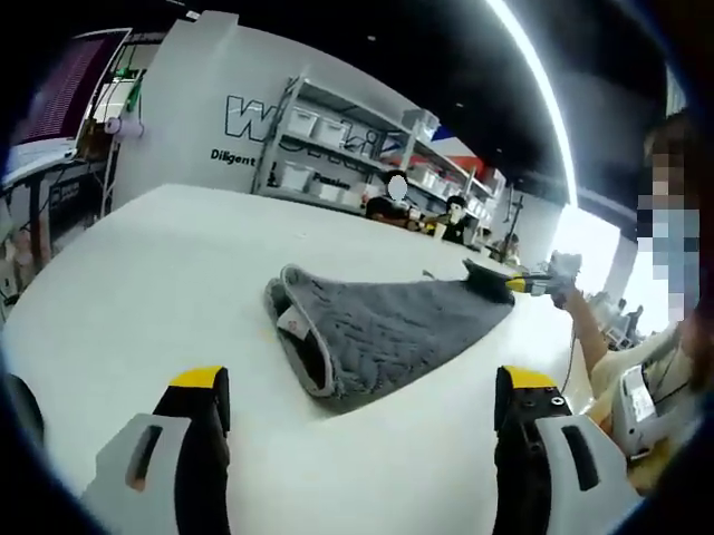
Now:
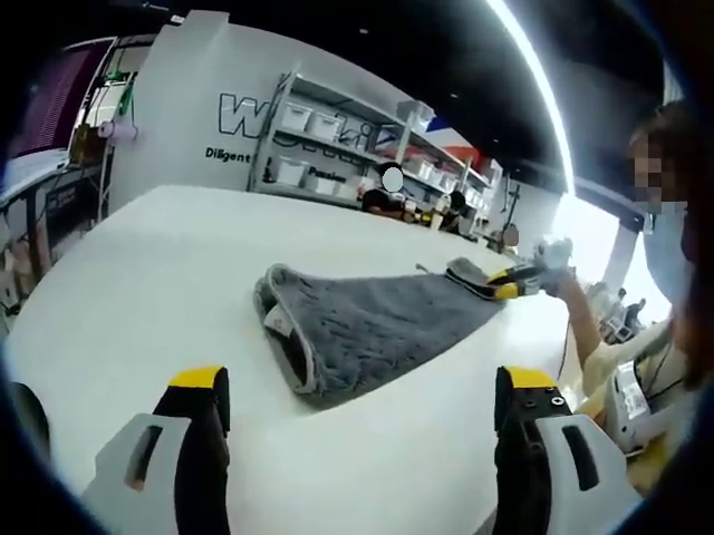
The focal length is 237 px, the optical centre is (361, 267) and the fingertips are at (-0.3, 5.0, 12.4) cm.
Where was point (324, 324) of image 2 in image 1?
[338, 327]
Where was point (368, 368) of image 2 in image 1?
[385, 371]
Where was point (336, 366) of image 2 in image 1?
[352, 369]
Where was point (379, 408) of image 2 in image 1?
[394, 412]
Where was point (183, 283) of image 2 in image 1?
[190, 282]
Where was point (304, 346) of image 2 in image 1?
[322, 348]
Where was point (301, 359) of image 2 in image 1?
[318, 361]
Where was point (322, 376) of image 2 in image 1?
[340, 379]
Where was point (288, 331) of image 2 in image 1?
[304, 333]
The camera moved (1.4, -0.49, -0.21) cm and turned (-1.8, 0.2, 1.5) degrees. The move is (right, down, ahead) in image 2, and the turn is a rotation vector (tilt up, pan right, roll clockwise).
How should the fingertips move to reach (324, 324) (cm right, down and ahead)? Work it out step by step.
Match in image 1: (338, 327)
Lens distortion: too large to triangulate
Depth ≈ 21.6 cm
Right of the camera ≈ -3.5 cm
Down from the camera ≈ 5.4 cm
Offset = (right, down, depth) − fingertips = (-3.5, 5.4, 21.6) − (-0.3, 5.0, 12.4) = (-3.2, 0.4, 9.2) cm
Would closing now pinch that exact spot? no
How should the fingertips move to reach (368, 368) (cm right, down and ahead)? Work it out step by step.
Match in image 1: (385, 371)
Lens distortion: too large to triangulate
Depth ≈ 18.2 cm
Right of the camera ≈ 0.6 cm
Down from the camera ≈ 8.3 cm
Offset = (right, down, depth) − fingertips = (0.6, 8.3, 18.2) − (-0.3, 5.0, 12.4) = (0.9, 3.3, 5.8) cm
Would closing now pinch that exact spot? no
